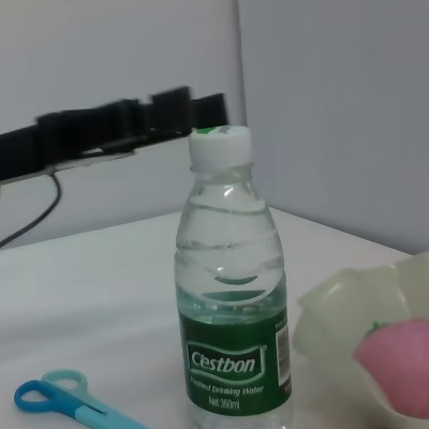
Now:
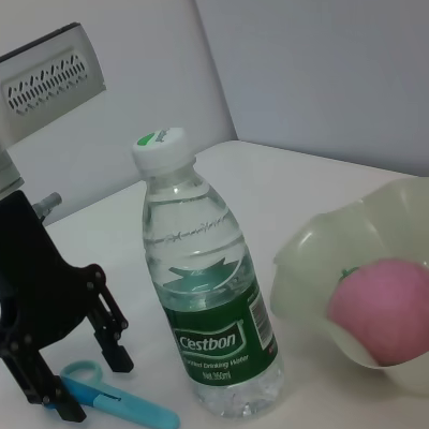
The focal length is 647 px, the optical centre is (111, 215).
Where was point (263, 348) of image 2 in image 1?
[279, 383]
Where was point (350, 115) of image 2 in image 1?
[380, 193]
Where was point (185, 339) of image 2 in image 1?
[198, 355]
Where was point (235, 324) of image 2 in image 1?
[257, 348]
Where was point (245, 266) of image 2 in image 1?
[279, 291]
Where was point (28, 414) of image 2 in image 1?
[0, 413]
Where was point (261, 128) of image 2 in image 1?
[281, 193]
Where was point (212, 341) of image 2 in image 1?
[229, 362]
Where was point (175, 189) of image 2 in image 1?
[227, 191]
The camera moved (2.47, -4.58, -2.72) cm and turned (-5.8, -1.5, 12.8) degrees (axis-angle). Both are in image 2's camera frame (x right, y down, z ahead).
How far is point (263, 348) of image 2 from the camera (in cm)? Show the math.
Same point in image 1: (279, 383)
Lens distortion: small
Without the rotation = (279, 383) rotated by (5.8, 1.5, -12.8) degrees = (320, 274)
Disparity in y = 274 − 348 = -74 px
Pixels from centre = 274 − 215 = 59 px
Depth = (focal length × move down − pixels from centre × move ahead) / disparity = (647 × (-4.58) − 59 × (-2.72)) / (-74) = (-2963.26 − (-160.48)) / (-74) = -2802.78 / (-74) = 37.9 cm
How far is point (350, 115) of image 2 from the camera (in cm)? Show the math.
Same point in image 1: (380, 193)
Lens distortion: small
Without the rotation = (380, 193) rotated by (5.8, 1.5, -12.8) degrees = (384, 64)
Disparity in y = 64 − 115 = -51 px
Pixels from centre = 64 − 215 = -151 px
Depth = (focal length × move down − pixels from centre × move ahead) / disparity = (647 × (-4.58) − (-151) × (-2.72)) / (-51) = (-2963.26 − 410.72) / (-51) = -3373.98 / (-51) = 66.2 cm
